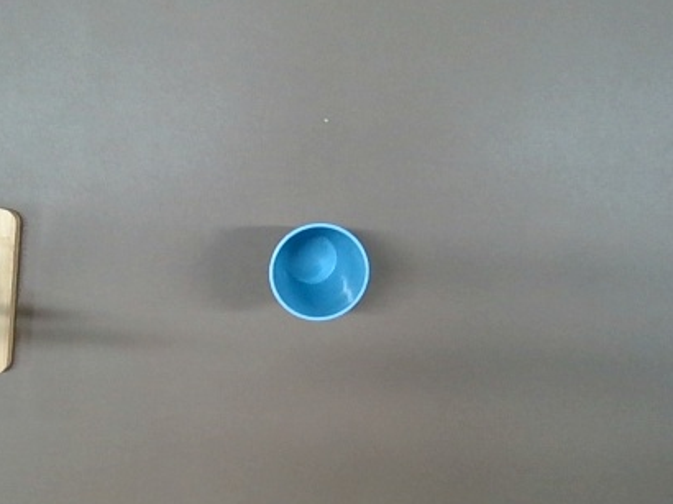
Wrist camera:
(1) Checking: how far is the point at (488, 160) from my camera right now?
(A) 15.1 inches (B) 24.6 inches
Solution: (B)
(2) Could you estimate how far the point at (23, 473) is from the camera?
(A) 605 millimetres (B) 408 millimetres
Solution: (A)
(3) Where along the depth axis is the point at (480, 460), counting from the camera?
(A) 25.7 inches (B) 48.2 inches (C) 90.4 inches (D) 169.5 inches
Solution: (A)
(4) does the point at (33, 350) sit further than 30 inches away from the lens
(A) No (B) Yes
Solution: (A)
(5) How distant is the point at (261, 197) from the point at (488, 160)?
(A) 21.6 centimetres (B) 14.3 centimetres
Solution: (A)
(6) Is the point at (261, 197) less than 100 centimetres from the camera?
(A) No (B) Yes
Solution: (B)
